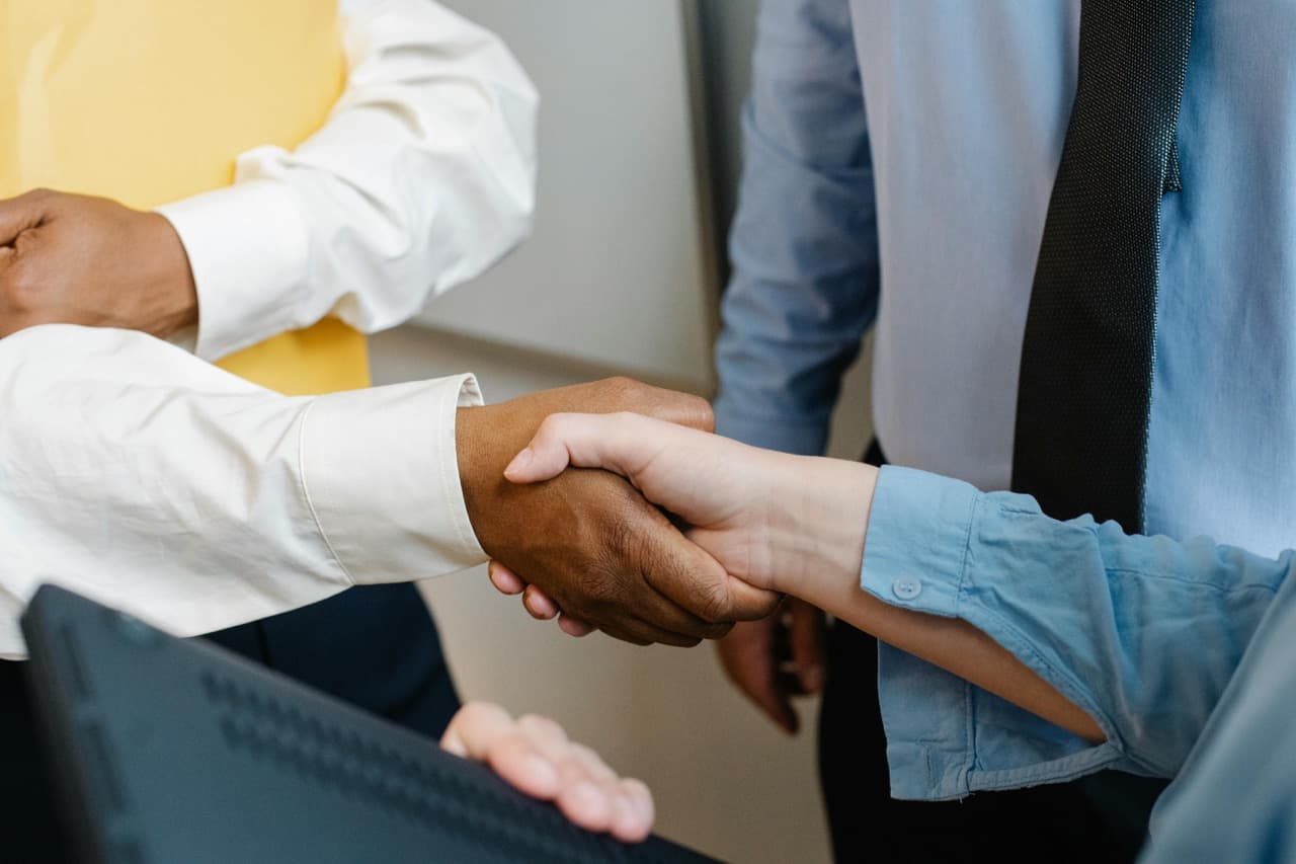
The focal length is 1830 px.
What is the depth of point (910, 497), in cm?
87.1
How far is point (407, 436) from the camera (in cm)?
89.5
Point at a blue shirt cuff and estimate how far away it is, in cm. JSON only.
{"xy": [928, 696], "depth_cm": 90.5}
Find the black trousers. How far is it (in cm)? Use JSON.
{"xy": [967, 820], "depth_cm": 112.5}
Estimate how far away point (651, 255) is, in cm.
142.6
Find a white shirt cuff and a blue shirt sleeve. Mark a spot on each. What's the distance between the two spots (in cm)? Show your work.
White shirt cuff: pixel (392, 479), depth ≈ 89.2 cm
Blue shirt sleeve: pixel (1055, 627), depth ≈ 83.7 cm
Gap in the image plane ≈ 31.9 cm
Depth gap = 89.2 - 83.7 = 5.5 cm
Distance = √(gap in the image plane² + depth gap²) = √(31.9² + 5.5²) = 32.4 cm
